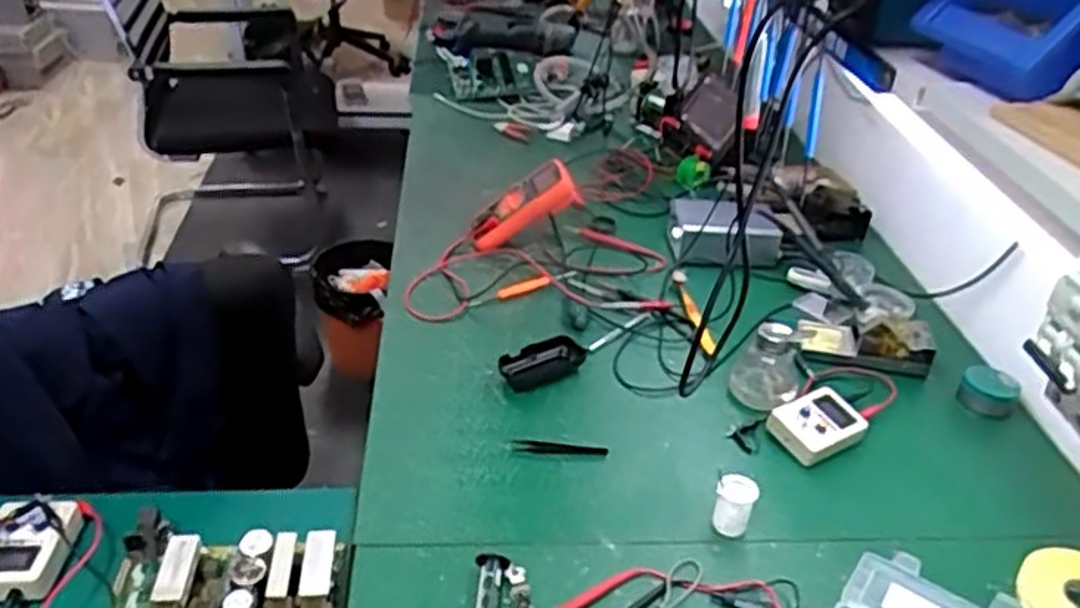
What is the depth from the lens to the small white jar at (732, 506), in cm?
85.4
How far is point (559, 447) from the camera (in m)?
0.942
